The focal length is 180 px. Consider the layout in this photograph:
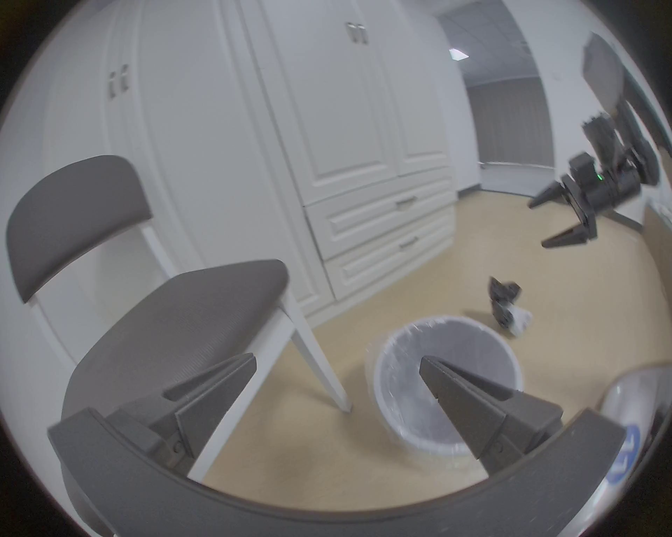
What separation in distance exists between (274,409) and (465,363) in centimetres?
52.0

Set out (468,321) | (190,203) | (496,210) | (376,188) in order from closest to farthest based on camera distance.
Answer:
(468,321) → (190,203) → (376,188) → (496,210)

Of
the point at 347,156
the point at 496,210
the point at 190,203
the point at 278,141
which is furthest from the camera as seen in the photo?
the point at 496,210

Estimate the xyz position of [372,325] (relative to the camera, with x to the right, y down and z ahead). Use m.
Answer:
(0.136, 0.209, 0.647)

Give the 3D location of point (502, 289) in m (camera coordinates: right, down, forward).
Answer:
(0.486, 0.059, 0.409)

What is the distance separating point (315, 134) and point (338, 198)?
0.683 ft

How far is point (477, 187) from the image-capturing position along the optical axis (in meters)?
1.86

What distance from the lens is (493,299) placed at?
1.452 feet

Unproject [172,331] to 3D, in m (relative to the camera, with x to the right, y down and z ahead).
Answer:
(-0.160, 0.061, 0.134)

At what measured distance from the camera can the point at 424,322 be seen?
310mm

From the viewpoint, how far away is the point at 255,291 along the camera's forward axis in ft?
0.54

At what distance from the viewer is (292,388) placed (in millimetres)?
497

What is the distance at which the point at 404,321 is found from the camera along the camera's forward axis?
2.029 feet

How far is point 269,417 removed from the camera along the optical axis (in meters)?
0.42

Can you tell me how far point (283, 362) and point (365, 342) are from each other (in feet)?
1.00

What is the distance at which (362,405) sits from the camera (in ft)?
1.33

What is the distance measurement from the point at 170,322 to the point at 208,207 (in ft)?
1.22

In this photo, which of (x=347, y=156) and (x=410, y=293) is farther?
(x=410, y=293)

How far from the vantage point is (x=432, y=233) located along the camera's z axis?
81.3 centimetres

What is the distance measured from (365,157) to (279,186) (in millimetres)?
305

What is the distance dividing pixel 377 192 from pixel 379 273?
32.5 cm

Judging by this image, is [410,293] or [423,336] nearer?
[423,336]

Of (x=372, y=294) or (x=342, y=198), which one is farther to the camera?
(x=372, y=294)
